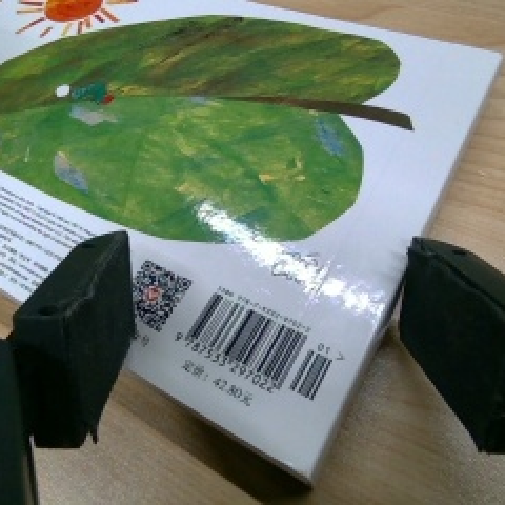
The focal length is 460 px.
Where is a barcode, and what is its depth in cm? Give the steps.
Location: (232, 331)
Edges: (200, 313), (294, 362)
Apparent size = √((294 - 200)² + (362 - 313)²) = 106 px
True size ≈ 2.1 cm
Depth = focal length · true size / apparent size = 460 · 2.1 / 106 = 9.1 cm
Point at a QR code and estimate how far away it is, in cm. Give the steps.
Location: (160, 287)
Edges: (138, 316), (167, 273)
Apparent size = √((167 - 138)² + (316 - 273)²) = 52 px
True size ≈ 1.1 cm
Depth = focal length · true size / apparent size = 460 · 1.1 / 52 = 9.7 cm
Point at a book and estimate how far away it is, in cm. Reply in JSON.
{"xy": [243, 131], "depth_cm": 12.2}
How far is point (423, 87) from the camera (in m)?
0.121
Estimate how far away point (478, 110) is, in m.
0.113
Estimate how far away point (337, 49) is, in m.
0.139
